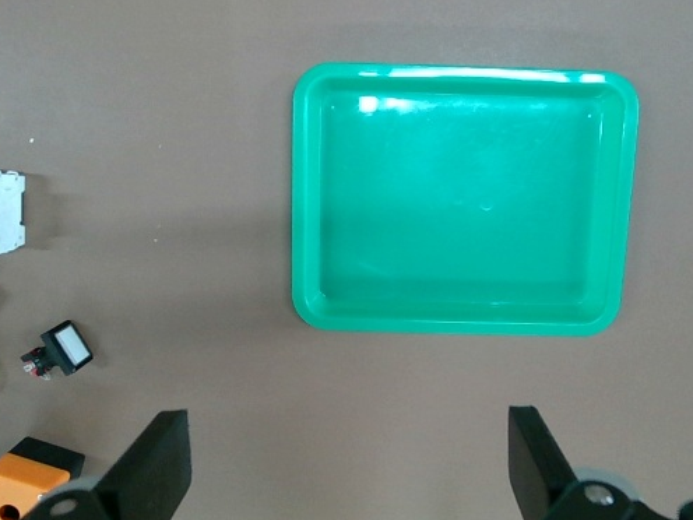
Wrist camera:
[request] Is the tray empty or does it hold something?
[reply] It's empty
[request] Determine the physical width of the green tray at column 458, row 325. Measure in centimeters.
[reply] 33.0 cm
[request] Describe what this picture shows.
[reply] A shiny green rectangular tray lies on a plain grey-brown surface, with a small black and white part, a pale object and an orange and black object at the left, and two dark gripper fingers at the bottom.
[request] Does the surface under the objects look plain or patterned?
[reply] Plain, with a few tiny specks
[request] please estimate depth for the green tray at column 458, row 325
Measure in centimeters.
[reply] 54.5 cm
